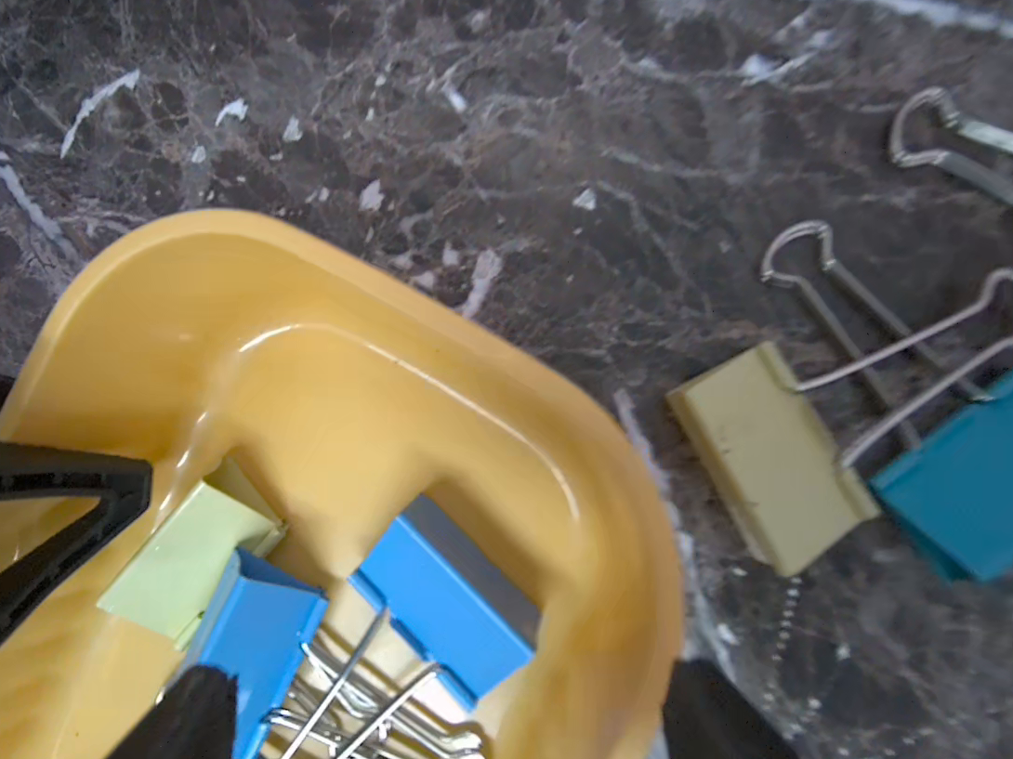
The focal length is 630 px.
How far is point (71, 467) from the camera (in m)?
0.159
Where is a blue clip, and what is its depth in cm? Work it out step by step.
Location: (462, 613)
Opposite edges: (408, 640), (490, 562)
Span in the image = √((490 − 408)² + (640 − 562)²) = 113 px
Actual span ≈ 3.1 cm
Distance from the camera = focal length × actual span ÷ span in the image = 630 × 3.1 ÷ 113 = 17.3 cm
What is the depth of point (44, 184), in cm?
23.8
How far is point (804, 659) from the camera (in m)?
0.179
